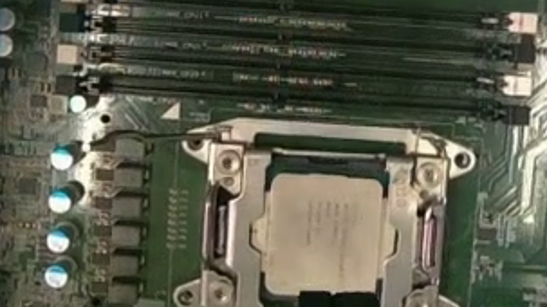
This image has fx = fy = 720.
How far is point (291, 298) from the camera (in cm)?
25.3
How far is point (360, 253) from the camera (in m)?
0.250
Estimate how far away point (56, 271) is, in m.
0.250
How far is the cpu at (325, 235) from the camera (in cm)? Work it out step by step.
True size ≈ 4.5 cm
Edges: (253, 235), (383, 235)
Size in pixels = 383 − 253 = 130 px
Depth = focal length × true size ÷ size in pixels = 720 × 4.5 ÷ 130 = 24.9 cm
